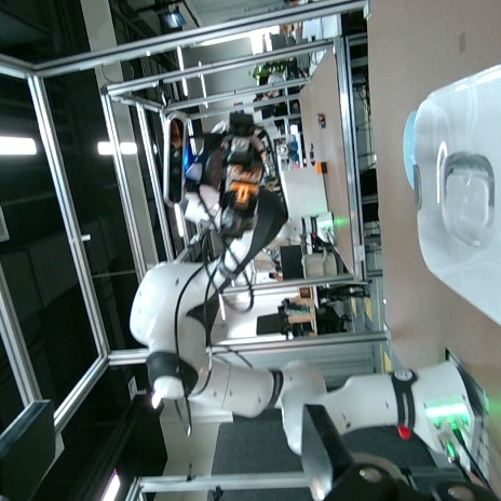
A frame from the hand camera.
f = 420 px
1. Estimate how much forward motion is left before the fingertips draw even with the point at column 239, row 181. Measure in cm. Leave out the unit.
37.6
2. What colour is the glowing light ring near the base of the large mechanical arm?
The glowing light is green.
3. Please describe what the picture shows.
The picture, which appears turned on its side, shows a white robotic arm with dark joints and cables mounted within a metal frame beside a tan tabletop, with a cluttered workspace in the background.
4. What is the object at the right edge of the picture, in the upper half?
It is a clear plastic container or lid with a rounded corner and a molded handle.
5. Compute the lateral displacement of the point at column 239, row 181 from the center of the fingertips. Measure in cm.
right by 5.1
